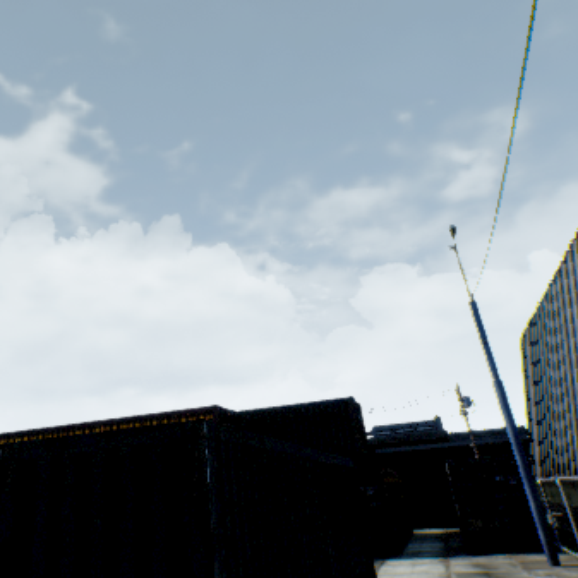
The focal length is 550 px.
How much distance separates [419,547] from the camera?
25.2 meters

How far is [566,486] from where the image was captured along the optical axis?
1233 inches

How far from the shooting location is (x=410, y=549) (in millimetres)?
24696

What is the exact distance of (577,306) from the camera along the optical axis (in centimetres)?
2647

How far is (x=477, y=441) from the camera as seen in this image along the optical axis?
6216cm

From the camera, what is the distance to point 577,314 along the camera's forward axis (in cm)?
2638

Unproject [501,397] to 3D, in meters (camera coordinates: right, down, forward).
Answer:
(6.39, 3.14, 19.68)

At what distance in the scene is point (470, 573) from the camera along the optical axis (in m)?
17.5

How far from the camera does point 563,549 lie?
71.8 ft

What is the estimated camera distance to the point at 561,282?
29705 mm

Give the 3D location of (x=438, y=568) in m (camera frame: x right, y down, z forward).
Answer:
(4.04, 8.04, 18.81)

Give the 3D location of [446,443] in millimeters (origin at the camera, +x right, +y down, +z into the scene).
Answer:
(14859, 14811, 62674)
